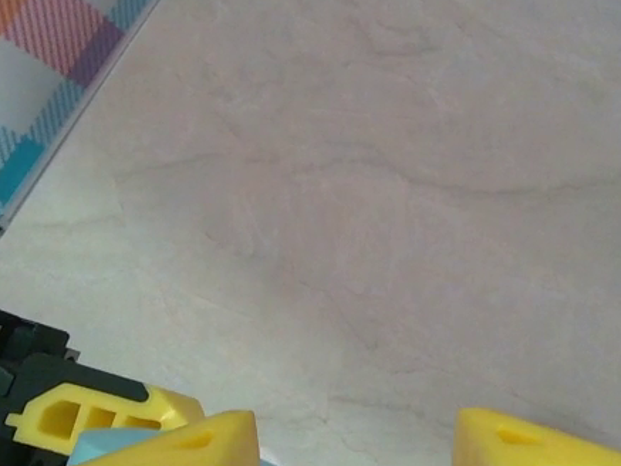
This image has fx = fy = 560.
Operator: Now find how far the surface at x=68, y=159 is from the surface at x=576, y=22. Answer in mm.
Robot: 527
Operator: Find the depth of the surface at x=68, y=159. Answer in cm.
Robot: 63.0
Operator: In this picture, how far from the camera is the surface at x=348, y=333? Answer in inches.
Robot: 17.8
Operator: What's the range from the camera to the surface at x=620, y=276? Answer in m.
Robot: 0.382
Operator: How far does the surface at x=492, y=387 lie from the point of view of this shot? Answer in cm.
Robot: 39.8
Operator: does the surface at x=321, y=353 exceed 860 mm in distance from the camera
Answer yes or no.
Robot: no
